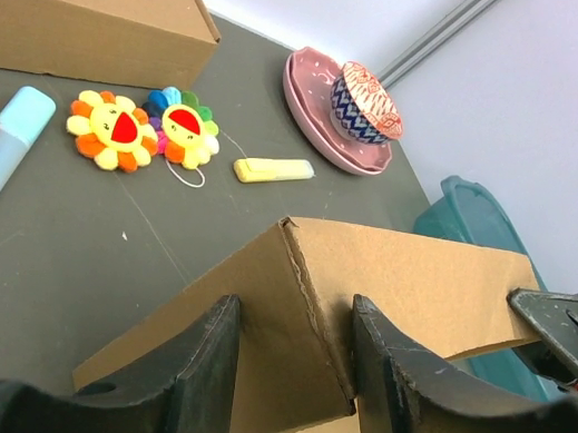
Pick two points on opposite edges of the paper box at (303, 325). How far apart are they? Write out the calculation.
Physical size ≈ 6.0 cm
Edge pixels: (265, 232), (340, 416)
Size in pixels = √((340 − 265)² + (416 − 232)²) = 199 px
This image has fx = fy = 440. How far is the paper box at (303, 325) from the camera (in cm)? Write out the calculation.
Distance = focal length × physical size / size in pixels = 440 × 6.0 / 199 = 13.3 cm
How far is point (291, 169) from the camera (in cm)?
47.3
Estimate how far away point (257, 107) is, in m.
0.506
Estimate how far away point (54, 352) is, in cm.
24.2
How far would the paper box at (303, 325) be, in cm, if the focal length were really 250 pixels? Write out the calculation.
Distance = focal length × physical size / size in pixels = 250 × 6.0 / 199 = 7.5 cm
